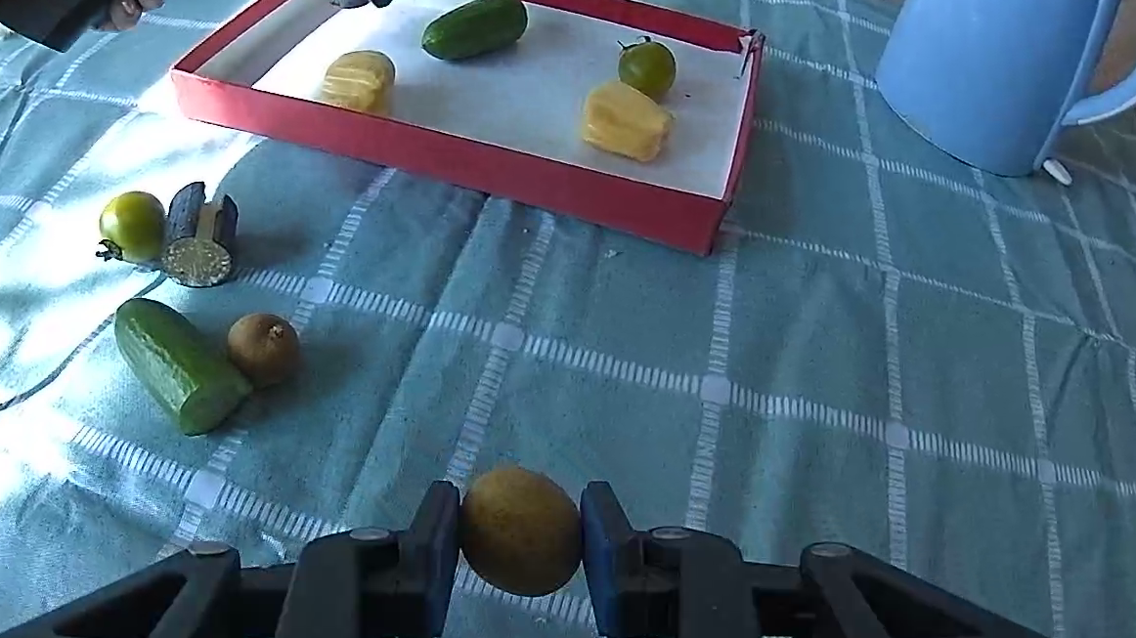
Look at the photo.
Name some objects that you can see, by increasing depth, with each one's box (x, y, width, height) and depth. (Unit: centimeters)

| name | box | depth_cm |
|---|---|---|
| green cucumber | [114, 298, 138, 138] | 25.1 |
| green tomato | [100, 191, 65, 73] | 30.4 |
| green tomato | [618, 37, 59, 63] | 40.6 |

